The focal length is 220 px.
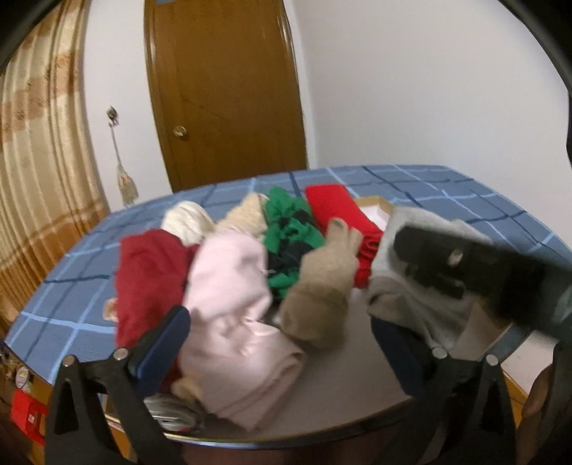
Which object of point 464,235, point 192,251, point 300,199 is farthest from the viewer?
point 300,199

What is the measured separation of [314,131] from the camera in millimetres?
1341

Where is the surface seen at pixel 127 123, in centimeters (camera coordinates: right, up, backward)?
(-85.6, 68.2, -87.2)

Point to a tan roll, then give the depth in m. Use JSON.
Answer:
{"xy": [322, 286], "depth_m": 0.132}

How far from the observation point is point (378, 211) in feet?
1.00

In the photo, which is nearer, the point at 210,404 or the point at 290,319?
the point at 210,404

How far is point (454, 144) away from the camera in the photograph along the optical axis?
50.7 cm

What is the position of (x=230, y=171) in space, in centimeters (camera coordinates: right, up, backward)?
(-30.3, 45.1, -127.8)

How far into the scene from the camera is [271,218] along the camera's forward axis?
242 mm

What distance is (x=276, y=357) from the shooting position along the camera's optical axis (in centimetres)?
11.9

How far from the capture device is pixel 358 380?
0.12 metres

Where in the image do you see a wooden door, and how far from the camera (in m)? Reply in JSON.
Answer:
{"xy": [222, 89], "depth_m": 1.010}

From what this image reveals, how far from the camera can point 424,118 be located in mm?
580

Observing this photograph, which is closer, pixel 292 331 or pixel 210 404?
pixel 210 404

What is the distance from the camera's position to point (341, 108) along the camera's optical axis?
1.01m

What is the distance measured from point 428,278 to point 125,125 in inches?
55.24

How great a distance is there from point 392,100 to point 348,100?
0.31 meters

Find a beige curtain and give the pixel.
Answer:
(39,161)

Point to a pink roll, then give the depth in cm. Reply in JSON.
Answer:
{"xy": [232, 300], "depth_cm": 12.9}

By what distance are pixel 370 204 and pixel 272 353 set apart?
0.867 feet

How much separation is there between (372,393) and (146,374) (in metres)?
0.13
